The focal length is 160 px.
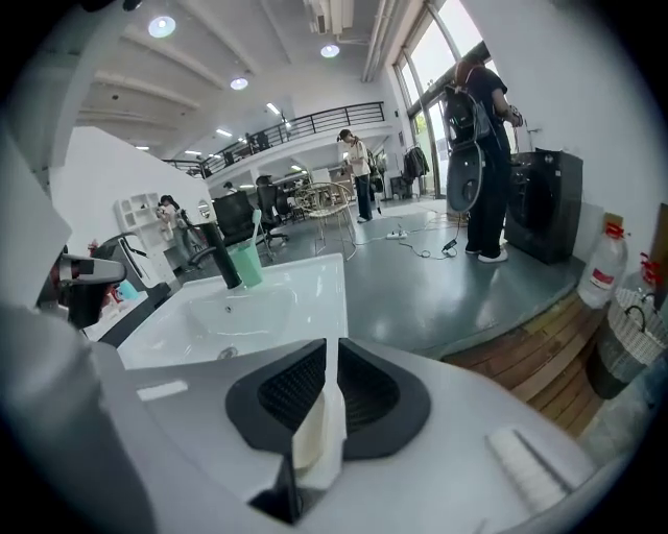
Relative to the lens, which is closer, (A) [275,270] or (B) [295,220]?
(A) [275,270]

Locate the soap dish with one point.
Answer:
(318, 438)

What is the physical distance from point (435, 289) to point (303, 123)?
596.8 centimetres

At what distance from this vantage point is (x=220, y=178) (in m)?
4.917

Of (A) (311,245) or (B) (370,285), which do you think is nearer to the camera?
(B) (370,285)

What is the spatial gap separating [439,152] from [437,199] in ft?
3.679

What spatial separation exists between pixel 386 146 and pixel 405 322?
597.7 centimetres

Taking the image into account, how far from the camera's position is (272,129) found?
444.2 cm

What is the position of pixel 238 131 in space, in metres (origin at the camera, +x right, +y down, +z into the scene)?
(-4.133, -5.763, 5.279)

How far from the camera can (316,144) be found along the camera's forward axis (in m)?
4.343

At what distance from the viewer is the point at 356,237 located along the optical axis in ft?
6.498

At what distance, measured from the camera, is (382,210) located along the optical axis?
3287mm

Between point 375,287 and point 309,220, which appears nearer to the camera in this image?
point 375,287

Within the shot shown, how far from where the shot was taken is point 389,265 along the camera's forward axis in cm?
122.0

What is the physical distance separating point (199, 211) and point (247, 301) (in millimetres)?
4736

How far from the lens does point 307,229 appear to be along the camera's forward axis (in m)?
3.103

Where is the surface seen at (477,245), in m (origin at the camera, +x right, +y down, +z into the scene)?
(1.206, -0.120, 1.016)

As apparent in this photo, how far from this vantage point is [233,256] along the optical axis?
340 mm
